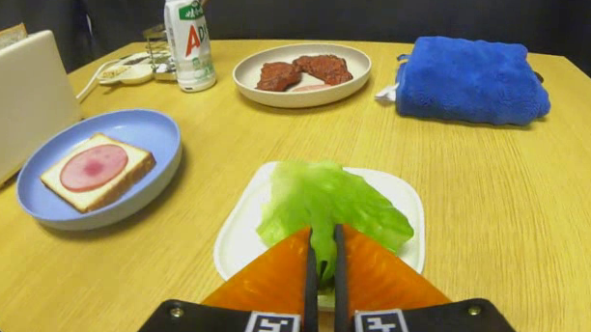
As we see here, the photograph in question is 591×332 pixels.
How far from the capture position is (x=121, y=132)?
366 millimetres

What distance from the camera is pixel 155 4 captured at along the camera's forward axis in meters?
0.81

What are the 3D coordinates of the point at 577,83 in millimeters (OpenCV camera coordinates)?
(509, -140, 383)

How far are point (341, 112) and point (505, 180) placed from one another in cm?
21.6

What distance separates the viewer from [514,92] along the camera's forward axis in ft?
0.94

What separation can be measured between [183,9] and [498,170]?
1.548 ft

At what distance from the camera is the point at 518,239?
0.20 metres

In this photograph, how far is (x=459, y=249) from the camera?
0.689 feet

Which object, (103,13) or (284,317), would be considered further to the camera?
(103,13)

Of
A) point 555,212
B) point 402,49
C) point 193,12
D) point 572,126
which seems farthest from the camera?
point 402,49

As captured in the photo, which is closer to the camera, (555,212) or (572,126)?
(555,212)

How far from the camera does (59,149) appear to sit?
324 millimetres

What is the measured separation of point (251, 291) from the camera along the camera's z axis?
94 millimetres

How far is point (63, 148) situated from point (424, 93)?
0.45 metres

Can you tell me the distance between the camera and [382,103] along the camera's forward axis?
0.39m

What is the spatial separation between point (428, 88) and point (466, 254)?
213mm

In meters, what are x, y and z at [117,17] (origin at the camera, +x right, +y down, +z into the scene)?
(-0.567, -0.477, 0.755)

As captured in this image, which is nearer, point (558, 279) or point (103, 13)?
point (558, 279)

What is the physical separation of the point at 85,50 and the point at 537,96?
1049 millimetres

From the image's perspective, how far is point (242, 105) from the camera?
42.2cm

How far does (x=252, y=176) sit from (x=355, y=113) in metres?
0.16

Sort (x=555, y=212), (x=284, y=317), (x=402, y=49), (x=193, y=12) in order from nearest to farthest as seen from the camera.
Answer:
(x=284, y=317), (x=555, y=212), (x=193, y=12), (x=402, y=49)

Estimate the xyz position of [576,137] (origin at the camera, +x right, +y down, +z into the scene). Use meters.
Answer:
(0.351, -0.019, 0.284)
